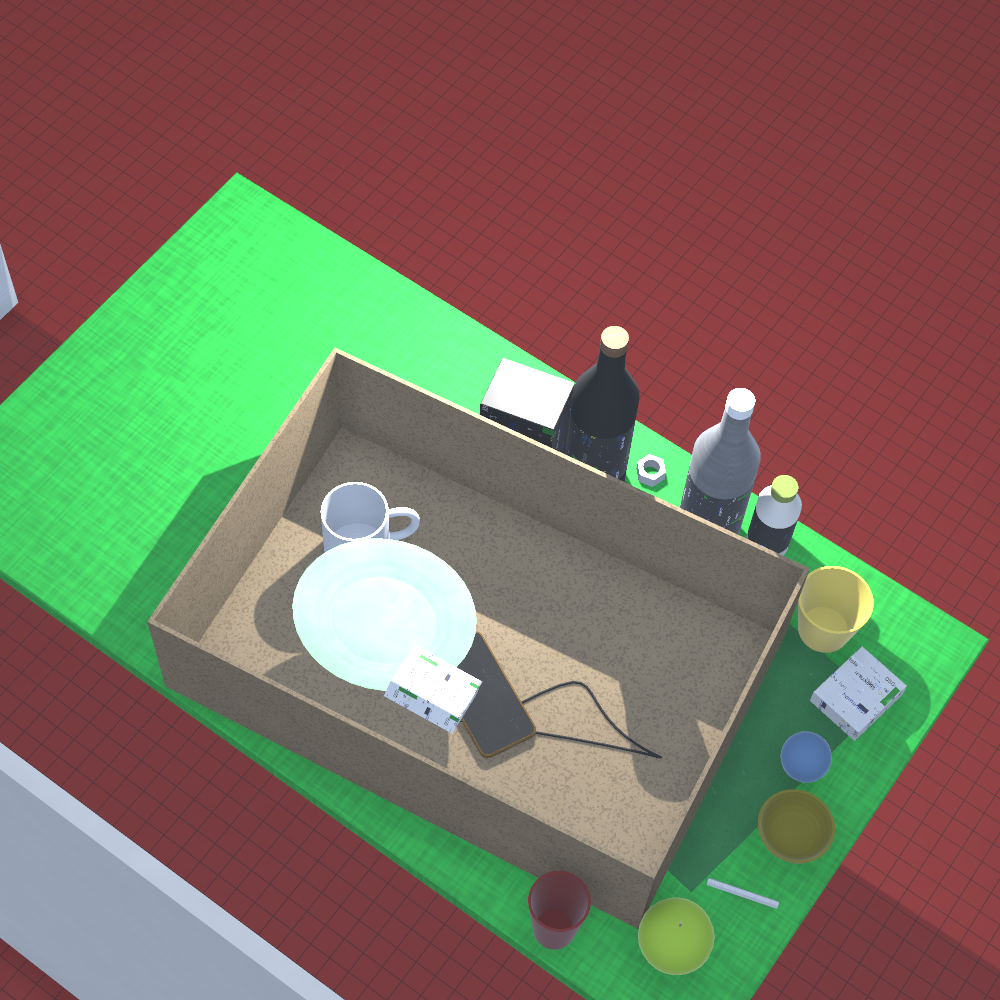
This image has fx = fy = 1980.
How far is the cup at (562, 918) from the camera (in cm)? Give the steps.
Physical size ≈ 7.7 cm
Edges: (553, 871), (567, 944)
Size in pixels = √((567 - 553)² + (944 - 871)²) = 74 px
Distance from the camera = focal length × physical size / size in pixels = 1980 × 7.7 / 74 = 206.0 cm
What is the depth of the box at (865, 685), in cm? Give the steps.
Physical size ≈ 8.9 cm
Edges: (832, 719), (884, 667)
Size in pixels = √((884 - 832)² + (719 - 667)²) = 74 px
Distance from the camera = focal length × physical size / size in pixels = 1980 × 8.9 / 74 = 238.1 cm
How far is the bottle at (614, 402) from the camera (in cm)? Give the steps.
Physical size ≈ 7.3 cm
Edges: (573, 395), (637, 406)
Size in pixels = √((637 - 573)² + (406 - 395)²) = 65 px
Distance from the camera = focal length × physical size / size in pixels = 1980 × 7.3 / 65 = 222.4 cm
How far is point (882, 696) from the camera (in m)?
2.26
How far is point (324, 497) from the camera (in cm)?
238.8
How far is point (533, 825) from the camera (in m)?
2.04
